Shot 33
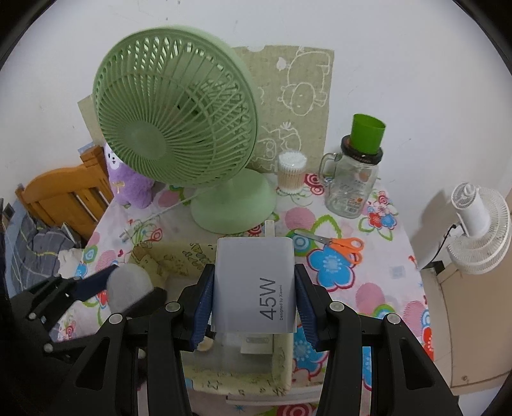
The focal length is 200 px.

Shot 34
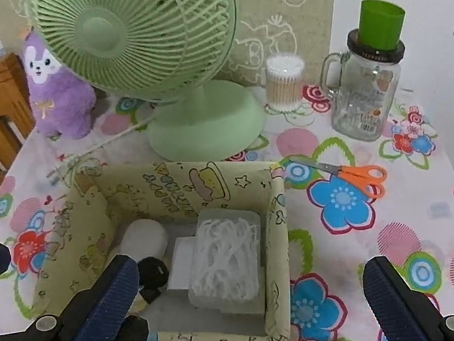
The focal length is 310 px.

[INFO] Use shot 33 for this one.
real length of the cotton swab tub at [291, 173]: 3.5 inches
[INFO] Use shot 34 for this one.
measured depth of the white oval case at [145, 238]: 11.2 inches
